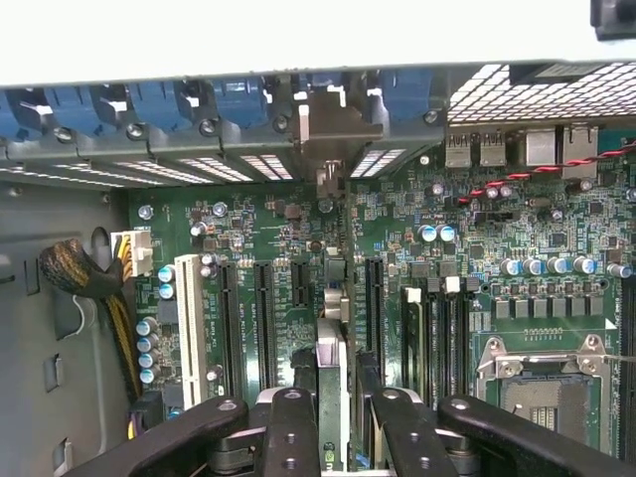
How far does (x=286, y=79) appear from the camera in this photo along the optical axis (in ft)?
0.349

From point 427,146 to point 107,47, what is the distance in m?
0.086

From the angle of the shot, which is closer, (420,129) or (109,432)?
(420,129)

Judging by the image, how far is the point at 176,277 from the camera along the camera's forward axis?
0.683 ft

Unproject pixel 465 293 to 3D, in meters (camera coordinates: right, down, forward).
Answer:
(0.078, 0.027, 0.206)

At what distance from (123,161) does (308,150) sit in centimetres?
5.9

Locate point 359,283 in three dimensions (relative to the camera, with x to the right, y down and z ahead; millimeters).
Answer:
(24, 23, 219)

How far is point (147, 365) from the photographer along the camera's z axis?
0.218 metres

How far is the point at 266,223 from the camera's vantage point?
21.9cm

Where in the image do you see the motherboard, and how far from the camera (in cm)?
[556,239], 21.7 cm

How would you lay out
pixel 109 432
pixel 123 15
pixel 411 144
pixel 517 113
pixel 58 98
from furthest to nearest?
pixel 109 432
pixel 517 113
pixel 411 144
pixel 58 98
pixel 123 15

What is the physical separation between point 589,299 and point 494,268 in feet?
0.181

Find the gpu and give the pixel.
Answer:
[333, 369]

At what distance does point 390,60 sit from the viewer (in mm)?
66

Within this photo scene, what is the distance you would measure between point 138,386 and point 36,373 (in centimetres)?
7.5

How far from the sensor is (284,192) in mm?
218

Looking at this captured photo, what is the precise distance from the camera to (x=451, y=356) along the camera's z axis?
8.70 inches

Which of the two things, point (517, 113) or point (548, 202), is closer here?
point (517, 113)

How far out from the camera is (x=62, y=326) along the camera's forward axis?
17.2 cm
